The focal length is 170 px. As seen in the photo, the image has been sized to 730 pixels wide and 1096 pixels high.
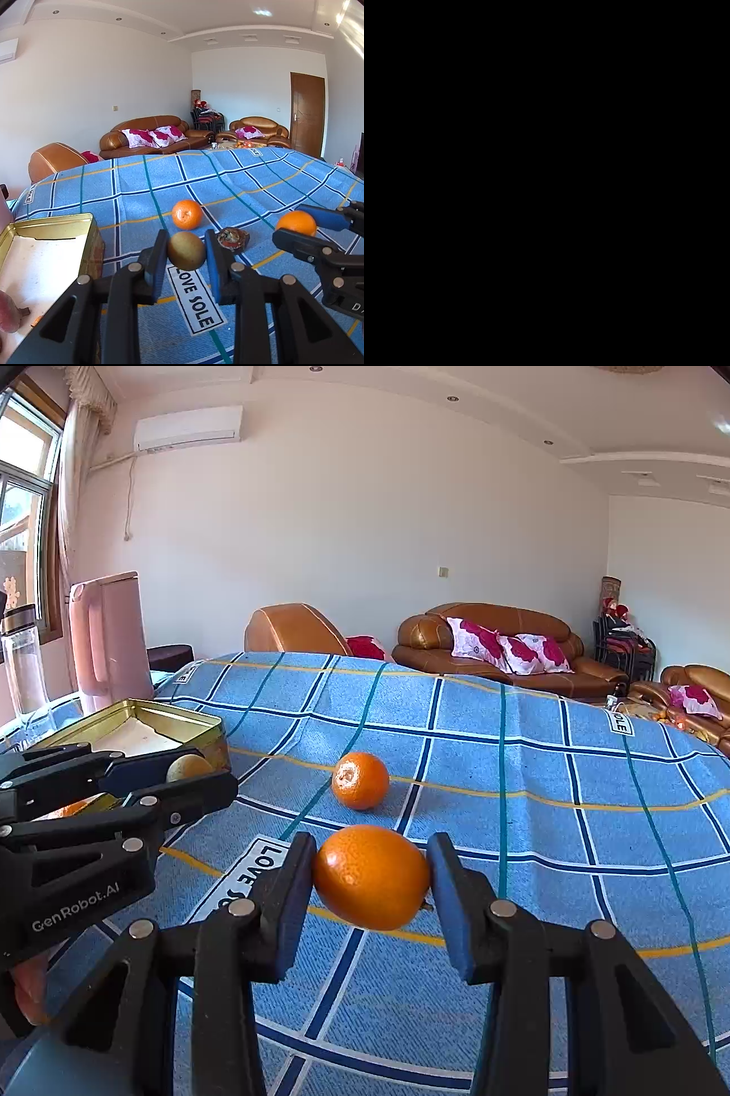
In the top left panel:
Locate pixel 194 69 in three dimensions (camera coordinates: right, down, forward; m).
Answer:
(0.305, -3.112, 3.986)

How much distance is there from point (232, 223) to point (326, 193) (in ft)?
0.86

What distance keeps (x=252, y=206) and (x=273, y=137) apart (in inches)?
136.52

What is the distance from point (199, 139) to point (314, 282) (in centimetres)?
311.4

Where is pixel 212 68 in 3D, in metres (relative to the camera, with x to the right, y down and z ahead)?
(0.777, -3.003, 3.728)

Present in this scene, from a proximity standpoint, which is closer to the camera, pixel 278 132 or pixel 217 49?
pixel 278 132

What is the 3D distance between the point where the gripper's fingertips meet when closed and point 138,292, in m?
0.07

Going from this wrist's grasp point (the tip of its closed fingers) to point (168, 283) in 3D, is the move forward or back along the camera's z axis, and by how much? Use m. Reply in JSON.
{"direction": "forward", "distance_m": 0.038}

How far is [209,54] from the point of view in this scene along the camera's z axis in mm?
3583

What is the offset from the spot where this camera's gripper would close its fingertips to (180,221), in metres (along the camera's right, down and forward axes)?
(-0.006, 0.015, 0.115)

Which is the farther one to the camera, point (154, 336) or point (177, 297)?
point (177, 297)

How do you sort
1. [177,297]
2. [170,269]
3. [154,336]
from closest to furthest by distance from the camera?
[154,336]
[177,297]
[170,269]

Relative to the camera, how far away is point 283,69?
9.414 feet

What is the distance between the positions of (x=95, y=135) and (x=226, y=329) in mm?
2811

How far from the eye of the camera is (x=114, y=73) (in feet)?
7.64

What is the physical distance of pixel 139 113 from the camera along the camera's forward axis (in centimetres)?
299.8

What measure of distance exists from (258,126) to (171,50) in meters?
2.72

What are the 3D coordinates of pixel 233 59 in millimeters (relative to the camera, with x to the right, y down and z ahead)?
(1253, -3118, 3372)

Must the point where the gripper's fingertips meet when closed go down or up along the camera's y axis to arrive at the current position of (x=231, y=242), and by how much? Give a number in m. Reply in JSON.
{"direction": "down", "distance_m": 0.032}

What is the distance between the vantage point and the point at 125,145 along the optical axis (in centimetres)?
236.0

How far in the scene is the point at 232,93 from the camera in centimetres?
373.3

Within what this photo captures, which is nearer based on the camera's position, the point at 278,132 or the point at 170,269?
the point at 170,269

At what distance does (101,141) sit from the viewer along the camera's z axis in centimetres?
242.4

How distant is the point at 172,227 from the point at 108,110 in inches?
110.36

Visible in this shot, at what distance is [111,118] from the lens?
8.327ft

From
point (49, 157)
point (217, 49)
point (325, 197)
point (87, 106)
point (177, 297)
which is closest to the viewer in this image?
point (177, 297)

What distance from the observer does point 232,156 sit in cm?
43.6
